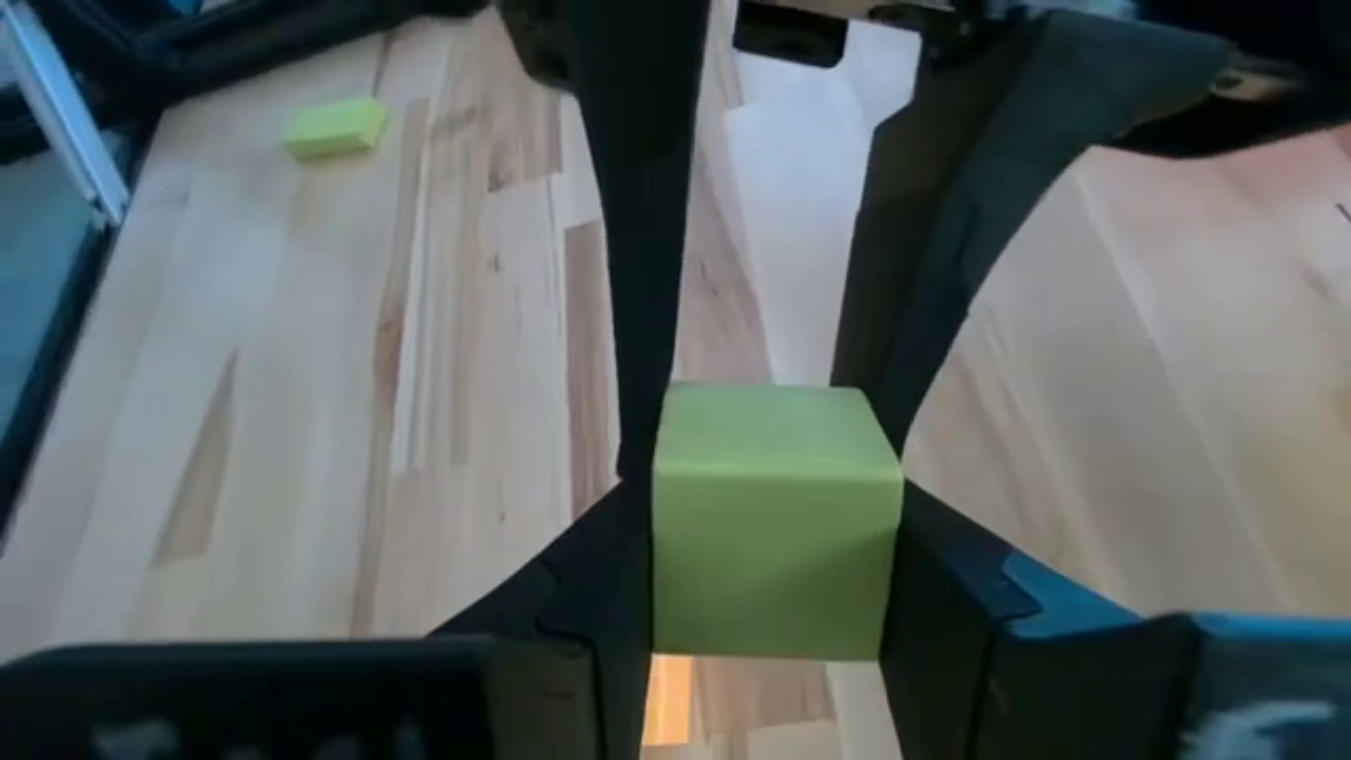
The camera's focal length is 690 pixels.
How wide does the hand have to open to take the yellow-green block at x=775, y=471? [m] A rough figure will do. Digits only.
0.03
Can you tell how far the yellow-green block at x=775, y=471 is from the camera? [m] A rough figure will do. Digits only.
0.08
